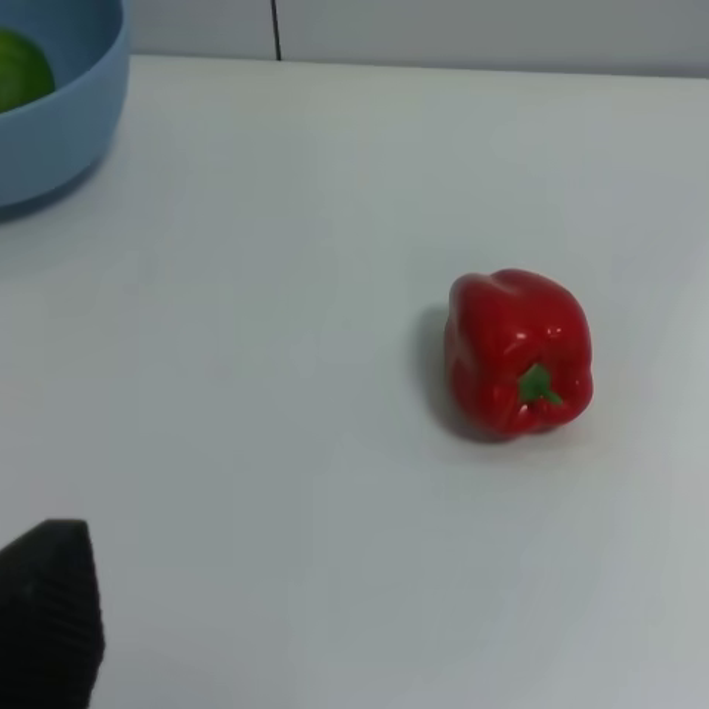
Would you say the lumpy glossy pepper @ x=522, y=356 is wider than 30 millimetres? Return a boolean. True
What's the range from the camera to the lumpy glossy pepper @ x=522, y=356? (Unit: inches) 16.7 inches.
